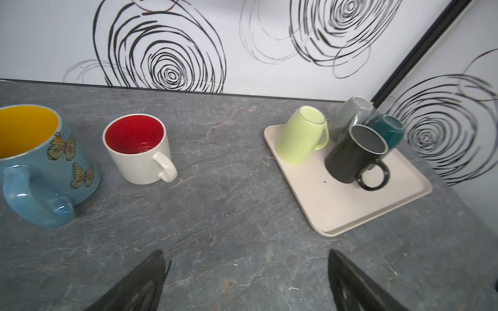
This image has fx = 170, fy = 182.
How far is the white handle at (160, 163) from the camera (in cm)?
25.8
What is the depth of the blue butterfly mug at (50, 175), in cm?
19.4
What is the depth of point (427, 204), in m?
0.42
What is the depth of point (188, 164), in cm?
34.8
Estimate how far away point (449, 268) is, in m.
0.33
